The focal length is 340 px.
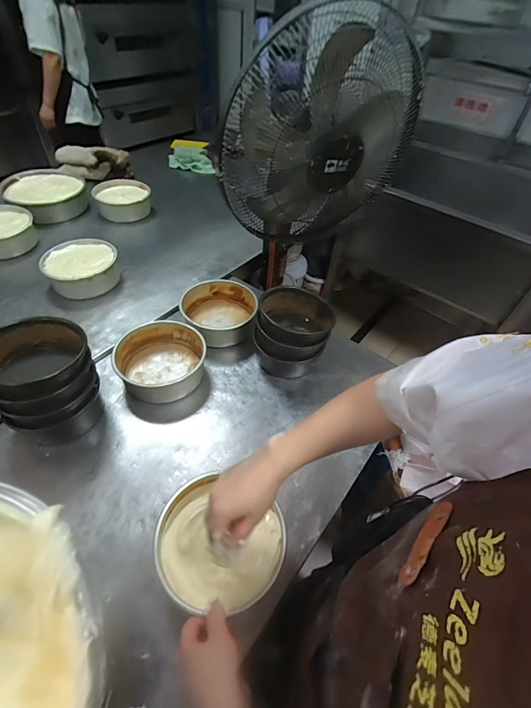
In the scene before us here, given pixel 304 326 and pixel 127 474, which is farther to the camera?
pixel 304 326

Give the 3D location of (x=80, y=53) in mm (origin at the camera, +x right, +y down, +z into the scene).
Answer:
(-985, -1599, 1837)

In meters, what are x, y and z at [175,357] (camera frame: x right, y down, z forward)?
(-0.209, 0.009, 0.802)

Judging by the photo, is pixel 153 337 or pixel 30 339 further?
pixel 153 337

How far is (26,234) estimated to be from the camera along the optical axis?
104.6 centimetres

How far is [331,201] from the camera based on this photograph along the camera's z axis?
865mm

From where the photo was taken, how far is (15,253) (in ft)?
3.373

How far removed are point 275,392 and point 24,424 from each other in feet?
1.540

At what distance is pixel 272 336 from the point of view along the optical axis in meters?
0.710

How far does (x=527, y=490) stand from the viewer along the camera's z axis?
0.718 ft

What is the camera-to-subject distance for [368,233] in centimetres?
142.7

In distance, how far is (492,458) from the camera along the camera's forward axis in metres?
0.289

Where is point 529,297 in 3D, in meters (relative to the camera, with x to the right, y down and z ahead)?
(1.001, -0.216, 1.308)

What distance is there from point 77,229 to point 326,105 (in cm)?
87.3

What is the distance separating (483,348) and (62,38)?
2.396 m

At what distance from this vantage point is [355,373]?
82.3cm

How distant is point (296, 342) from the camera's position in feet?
2.316

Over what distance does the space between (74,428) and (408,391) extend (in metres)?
0.626

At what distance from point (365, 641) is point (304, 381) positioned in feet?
1.810

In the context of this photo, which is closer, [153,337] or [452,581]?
[452,581]

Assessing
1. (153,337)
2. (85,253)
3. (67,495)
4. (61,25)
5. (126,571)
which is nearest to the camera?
(126,571)

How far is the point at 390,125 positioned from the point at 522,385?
87.7 cm

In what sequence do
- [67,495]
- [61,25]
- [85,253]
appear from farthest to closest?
[61,25] > [85,253] > [67,495]
